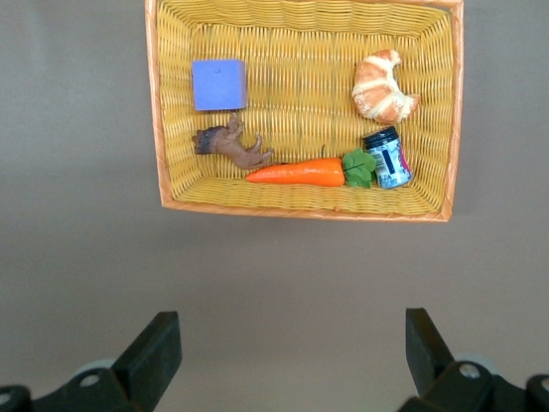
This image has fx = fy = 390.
How far sideways must you move the gripper to be aligned with the purple cube at (219, 83)? In millimetres, please. Reply in plain English.
Measured sideways from the fingers, the position of the purple cube at (219, 83) is 114 mm to the left.
How far sideways must you move the gripper to be aligned with the croissant at (380, 101)? In millimetres, please. Reply in plain English.
Measured sideways from the fingers, the position of the croissant at (380, 101) is 94 mm to the right.
Vertical misalignment, gripper frame, to the purple cube at (219, 83): how much and which way? In millimetres, please. Reply in plain English.
Looking through the wrist camera, the vertical separation between the gripper's forward line and the purple cube at (219, 83) is 137 mm up.
Tell me whether the hand should shift up or down, as the wrist camera sees it, to point at the basket at (301, 40). Reply in plain English.
To aim directly at the basket at (301, 40), the end effector must shift, in its own camera frame, up.
How far ahead, along the approach direction, is the basket at (301, 40) from the gripper fingers? In millimetres, please. Reply in plain English.
Along where the gripper points, the separation between its tips and the basket at (301, 40) is 397 mm.
Tell me how much farther the gripper must advance to line up with the croissant at (380, 101). In millimetres, please. Reply in plain English.
Along where the gripper points, the separation between its tips and the croissant at (380, 101) is 360 mm.
In the tool frame, what's the up/down move from the current aim to the croissant at (380, 101)? In millimetres, please. Reply in plain English.
In the wrist view, the vertical jog that puts the tool tip in line with the croissant at (380, 101) is 116 mm up.
